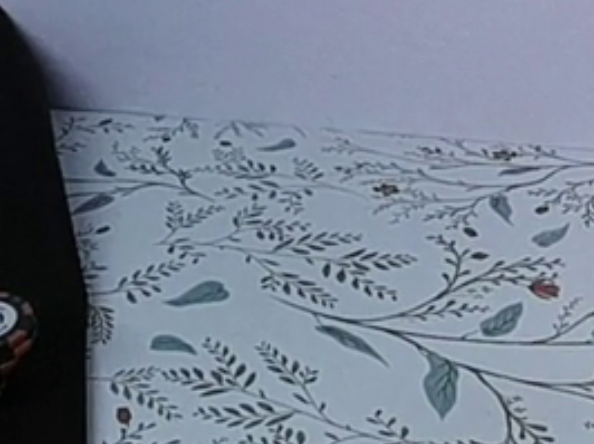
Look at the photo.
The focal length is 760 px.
Query: Where in the image do you see the floral cloth, and how far from the camera (in inches)? Not visible? Then just say "missing".
Result: (429,324), 14 inches
Query: Say the depth of the spot at (184,172). Answer in inches. Round it. Number only.
Result: 19
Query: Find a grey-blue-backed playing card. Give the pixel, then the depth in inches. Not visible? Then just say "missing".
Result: missing
